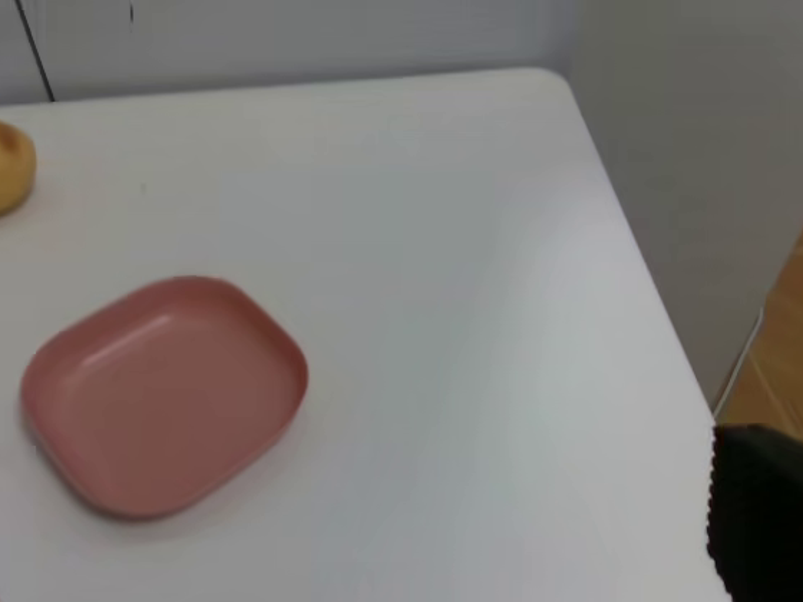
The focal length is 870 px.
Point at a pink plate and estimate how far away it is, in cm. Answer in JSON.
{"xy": [159, 394], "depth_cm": 47.7}
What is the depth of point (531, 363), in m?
0.49
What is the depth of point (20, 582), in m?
0.41
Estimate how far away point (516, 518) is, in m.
0.43
